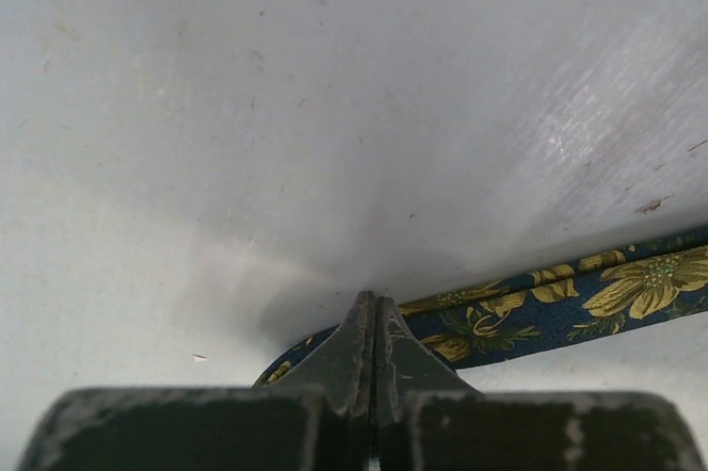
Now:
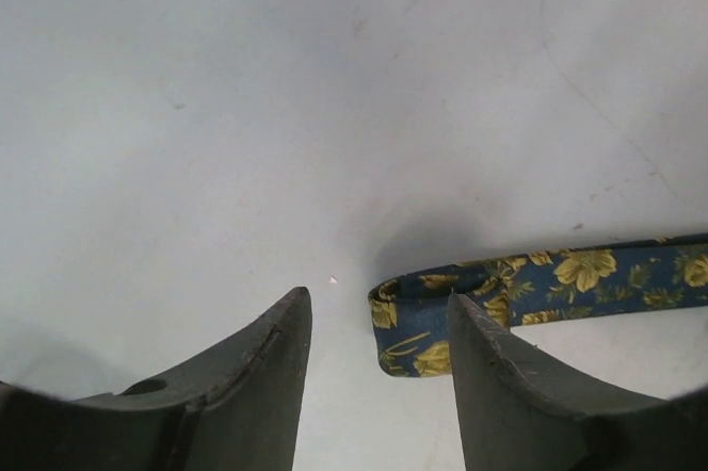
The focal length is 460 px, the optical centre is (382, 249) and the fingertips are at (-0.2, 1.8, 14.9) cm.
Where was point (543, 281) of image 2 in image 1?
[559, 321]
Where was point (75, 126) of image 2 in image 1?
out of view
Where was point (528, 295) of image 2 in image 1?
[529, 341]
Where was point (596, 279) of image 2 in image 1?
[673, 297]
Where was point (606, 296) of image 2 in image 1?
[690, 312]
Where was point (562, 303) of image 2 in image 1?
[598, 337]
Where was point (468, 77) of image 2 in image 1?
out of view
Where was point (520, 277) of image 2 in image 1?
[512, 323]
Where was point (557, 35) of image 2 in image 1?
out of view
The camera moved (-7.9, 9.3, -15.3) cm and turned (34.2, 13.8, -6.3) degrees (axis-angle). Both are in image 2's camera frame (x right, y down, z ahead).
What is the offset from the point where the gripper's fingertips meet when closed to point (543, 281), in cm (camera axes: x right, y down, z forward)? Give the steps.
In image 1: (559, 321)
Lens distortion: small
With the camera's turn undone = (559, 321) rotated by (-34.2, -13.8, 6.3) degrees = (447, 681)
Parallax in y = 681 - 281 = 400 px
Pixels from centre = 681 - 249 = 432 px
Depth = (focal length * move down - pixels from centre * move ahead) / parallax = (460 * 9.3 - 432 * (-15.3)) / 400 = (4278 - (-6609.6)) / 400 = 10887.6 / 400 = 27.2 cm
Right of the camera = (x - centre x) * depth / focal length = (543 - 382) * 27.2 / 460 = 9.5 cm
Down from the camera = (y - centre y) * depth / focal length = (281 - 249) * 27.2 / 460 = 1.9 cm
Offset = (right, down, depth) - fingertips = (9.5, 1.9, 27.2) - (-0.2, 1.8, 14.9) = (9.7, 0.1, 12.3) cm
Between the fingers? no
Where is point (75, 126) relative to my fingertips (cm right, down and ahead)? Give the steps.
In image 1: out of view, so can't triangulate
Depth by eye ~ 19.9 cm
Right of the camera ~ -13.5 cm
Down from the camera ~ -5.4 cm
Offset = (right, down, depth) - fingertips = (-13.5, -5.4, 19.9) - (-0.2, 1.8, 14.9) = (-13.3, -7.2, 5.0) cm
Between the fingers? no
